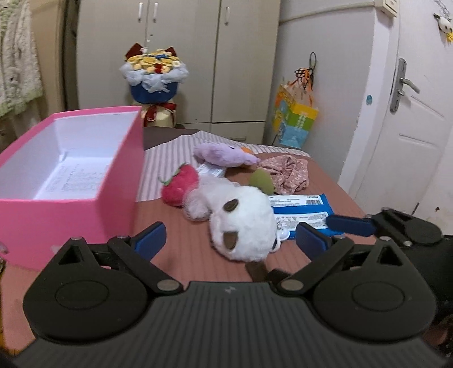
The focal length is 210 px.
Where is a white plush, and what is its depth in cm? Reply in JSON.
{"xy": [250, 224], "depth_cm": 20.9}
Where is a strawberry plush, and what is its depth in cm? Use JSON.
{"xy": [183, 182], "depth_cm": 29.1}
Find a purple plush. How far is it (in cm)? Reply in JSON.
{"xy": [224, 155], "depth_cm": 35.0}
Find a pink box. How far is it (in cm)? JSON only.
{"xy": [70, 177], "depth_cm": 32.2}
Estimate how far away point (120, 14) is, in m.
0.673
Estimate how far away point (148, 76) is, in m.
0.663
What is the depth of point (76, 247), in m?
0.073
